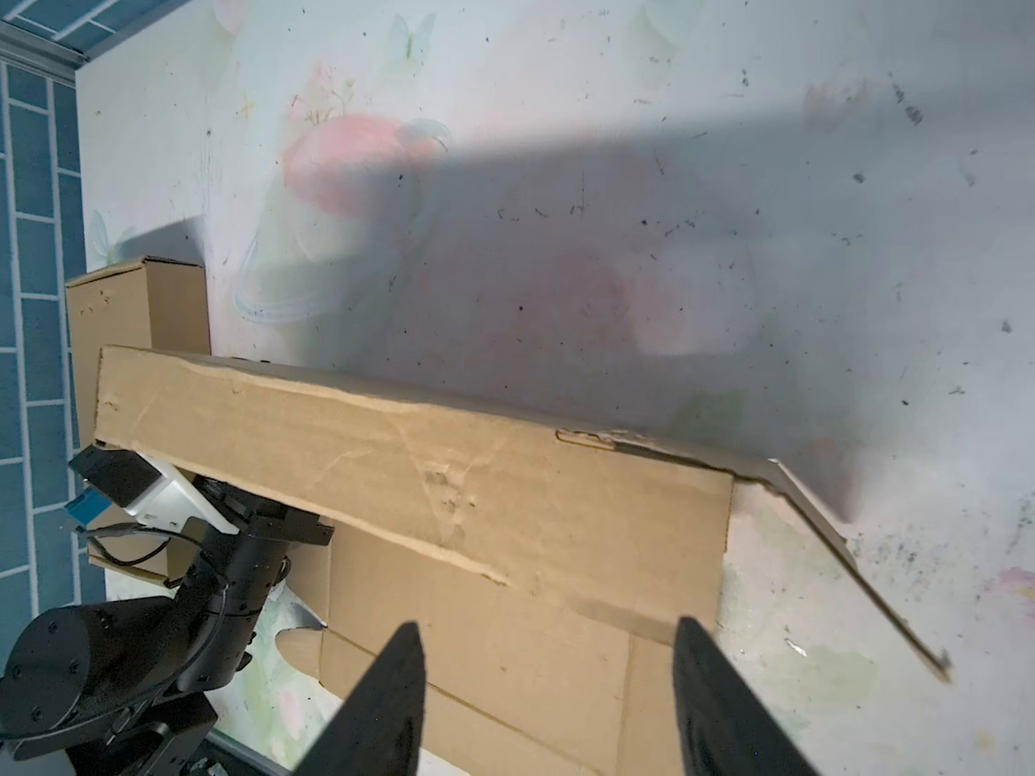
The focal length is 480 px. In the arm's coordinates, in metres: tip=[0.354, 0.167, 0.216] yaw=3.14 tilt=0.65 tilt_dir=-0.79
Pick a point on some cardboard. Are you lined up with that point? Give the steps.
Cardboard: pixel (440, 488)
Spot straight below the gripper: (610, 562)
Error right in the picture: about -0.058 m
Error up in the picture: about 0.013 m
Picture right, in the arm's axes = (cos(yaw), sin(yaw)) = (cos(3.14), sin(3.14)) = (-1.000, 0.002)
Picture up, in the arm's axes = (-sin(yaw), cos(yaw)) = (-0.002, -1.000)
Move = error right * picture right + error up * picture up = -0.058 * (-1.000, 0.002) + 0.013 * (-0.002, -1.000) = (0.058, -0.013) m
Target = tip + move = (0.354, 0.167) + (0.058, -0.013) = (0.412, 0.154) m
Distance to move = sqrt(0.058^2 + (-0.013)^2) = 0.059 m
Lined up (within 0.02 m)? 0.059 >= 0.02, so no
